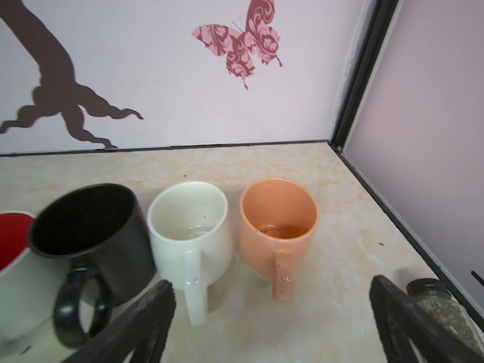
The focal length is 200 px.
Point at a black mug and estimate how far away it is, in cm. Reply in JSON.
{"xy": [89, 228], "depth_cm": 22.5}
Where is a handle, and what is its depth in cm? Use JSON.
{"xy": [195, 291], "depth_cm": 17.9}
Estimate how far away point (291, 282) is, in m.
0.178
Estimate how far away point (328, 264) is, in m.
0.282
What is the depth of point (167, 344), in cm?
20.1
